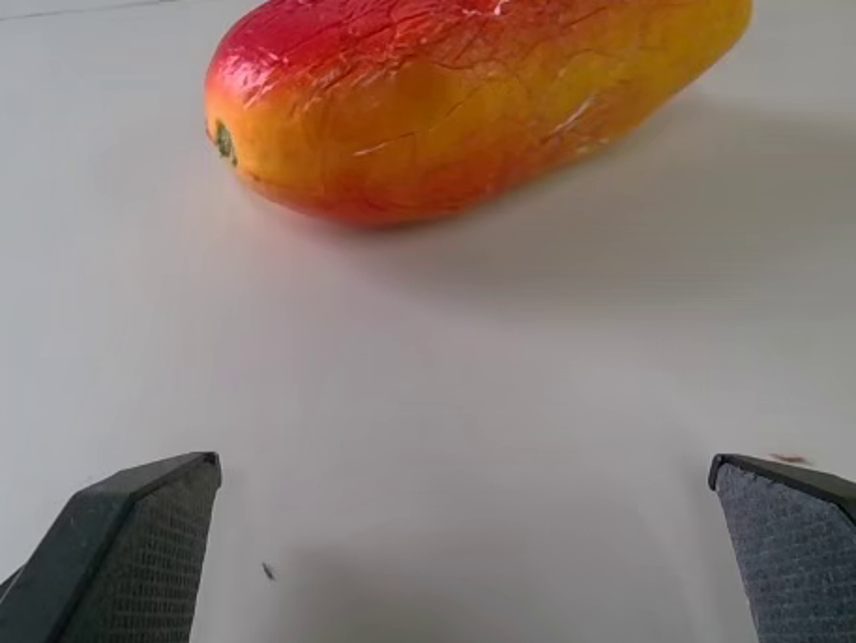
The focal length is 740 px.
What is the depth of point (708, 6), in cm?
15.0
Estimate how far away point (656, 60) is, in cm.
15.0
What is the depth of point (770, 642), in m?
0.087
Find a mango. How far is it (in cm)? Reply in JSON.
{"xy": [474, 87], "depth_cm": 13.8}
